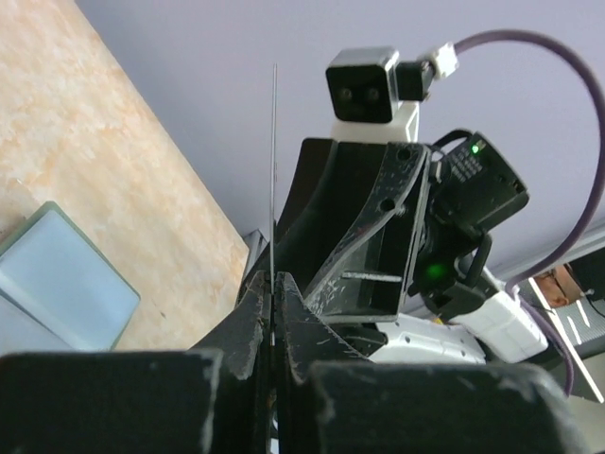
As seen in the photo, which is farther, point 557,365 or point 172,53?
point 172,53

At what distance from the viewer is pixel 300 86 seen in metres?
0.629

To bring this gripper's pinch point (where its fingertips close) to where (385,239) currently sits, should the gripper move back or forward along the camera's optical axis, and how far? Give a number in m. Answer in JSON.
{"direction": "forward", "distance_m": 0.086}

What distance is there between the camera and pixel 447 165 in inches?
11.93

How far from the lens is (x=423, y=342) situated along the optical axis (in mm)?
452

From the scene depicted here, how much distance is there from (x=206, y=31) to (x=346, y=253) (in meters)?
0.522

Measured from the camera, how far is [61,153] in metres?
0.346

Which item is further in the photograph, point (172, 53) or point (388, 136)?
point (172, 53)

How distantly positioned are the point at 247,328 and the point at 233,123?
60.0cm

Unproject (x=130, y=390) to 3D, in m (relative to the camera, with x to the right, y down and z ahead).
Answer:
(-0.013, 0.013, 0.030)

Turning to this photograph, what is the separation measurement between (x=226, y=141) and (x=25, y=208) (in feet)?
1.342

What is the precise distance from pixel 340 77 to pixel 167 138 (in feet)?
1.277

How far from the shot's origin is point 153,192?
46.1 centimetres

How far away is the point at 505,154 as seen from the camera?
2.210 ft

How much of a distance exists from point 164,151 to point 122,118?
0.075 metres

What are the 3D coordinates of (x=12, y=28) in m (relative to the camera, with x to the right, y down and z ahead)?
(-0.275, -0.188, 0.364)

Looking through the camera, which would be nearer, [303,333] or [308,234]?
[303,333]

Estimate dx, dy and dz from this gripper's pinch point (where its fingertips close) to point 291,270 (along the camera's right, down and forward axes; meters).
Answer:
(0.005, 0.003, 0.058)

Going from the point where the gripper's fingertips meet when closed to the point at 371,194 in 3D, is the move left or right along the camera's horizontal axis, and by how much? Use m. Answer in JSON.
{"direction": "right", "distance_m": 0.048}

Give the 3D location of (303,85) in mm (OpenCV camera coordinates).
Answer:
(1, -217, 628)

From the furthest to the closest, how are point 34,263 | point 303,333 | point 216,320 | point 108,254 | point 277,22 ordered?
point 277,22 → point 216,320 → point 108,254 → point 34,263 → point 303,333

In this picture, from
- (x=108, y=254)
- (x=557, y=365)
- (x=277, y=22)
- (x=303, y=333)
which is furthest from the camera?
(x=277, y=22)

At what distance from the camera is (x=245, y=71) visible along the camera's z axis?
61.7 centimetres

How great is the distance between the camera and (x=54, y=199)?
311 millimetres

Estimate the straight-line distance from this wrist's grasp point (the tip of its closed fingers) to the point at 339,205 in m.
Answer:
0.097

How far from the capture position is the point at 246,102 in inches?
25.07

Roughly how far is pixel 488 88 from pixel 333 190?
19.65 inches
